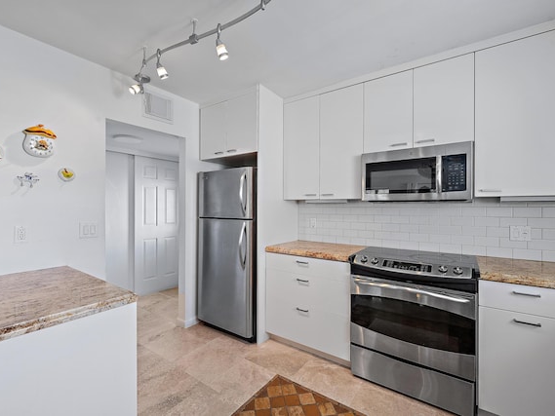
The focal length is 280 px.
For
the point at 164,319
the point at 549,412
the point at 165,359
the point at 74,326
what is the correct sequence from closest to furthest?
the point at 74,326 < the point at 549,412 < the point at 165,359 < the point at 164,319

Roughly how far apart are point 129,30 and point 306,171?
1.77 m

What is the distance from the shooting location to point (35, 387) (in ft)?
3.45

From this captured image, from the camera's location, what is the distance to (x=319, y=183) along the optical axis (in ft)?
8.81

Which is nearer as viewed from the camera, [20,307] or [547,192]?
[20,307]

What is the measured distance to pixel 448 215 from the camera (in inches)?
91.4

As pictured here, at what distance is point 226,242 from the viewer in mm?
2718

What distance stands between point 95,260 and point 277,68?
213 cm

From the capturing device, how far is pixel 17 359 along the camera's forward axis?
3.33 feet

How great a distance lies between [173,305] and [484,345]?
3.33 meters

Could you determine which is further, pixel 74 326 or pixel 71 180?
pixel 71 180

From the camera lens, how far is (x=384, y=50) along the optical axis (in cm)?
204

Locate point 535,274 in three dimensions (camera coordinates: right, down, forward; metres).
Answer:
(1.50, 0.39, 1.62)

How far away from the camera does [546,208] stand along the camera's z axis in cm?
198

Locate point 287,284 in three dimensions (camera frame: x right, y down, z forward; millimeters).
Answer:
(88, 702, 2530)

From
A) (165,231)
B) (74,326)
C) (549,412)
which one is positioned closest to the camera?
(74,326)

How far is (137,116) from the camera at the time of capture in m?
2.49

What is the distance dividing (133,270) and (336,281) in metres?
3.10

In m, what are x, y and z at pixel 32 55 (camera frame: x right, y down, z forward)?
(-1.67, -1.05, 1.89)

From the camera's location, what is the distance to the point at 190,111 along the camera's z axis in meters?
3.00

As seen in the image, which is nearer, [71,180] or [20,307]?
[20,307]

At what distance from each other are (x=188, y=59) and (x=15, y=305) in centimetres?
189

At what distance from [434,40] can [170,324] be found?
138 inches
